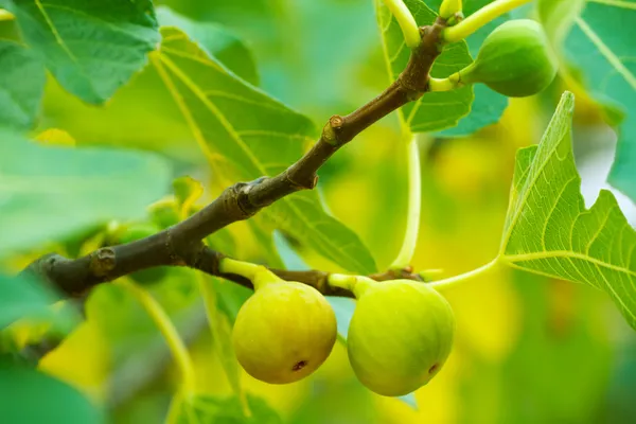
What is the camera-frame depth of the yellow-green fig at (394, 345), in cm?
90.0
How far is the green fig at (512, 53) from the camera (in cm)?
89.2
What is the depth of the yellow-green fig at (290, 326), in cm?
90.7
